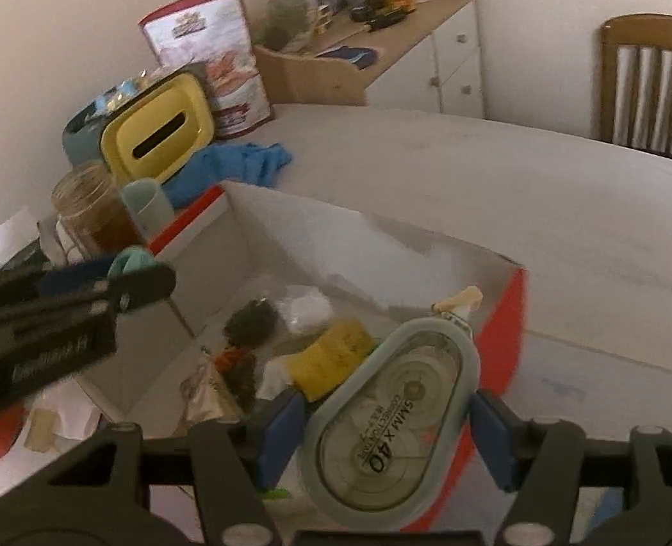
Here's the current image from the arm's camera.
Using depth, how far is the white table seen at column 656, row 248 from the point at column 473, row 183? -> 213 mm
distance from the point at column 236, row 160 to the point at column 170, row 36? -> 251 mm
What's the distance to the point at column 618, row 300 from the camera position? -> 358 mm
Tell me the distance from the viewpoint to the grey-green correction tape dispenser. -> 140 mm
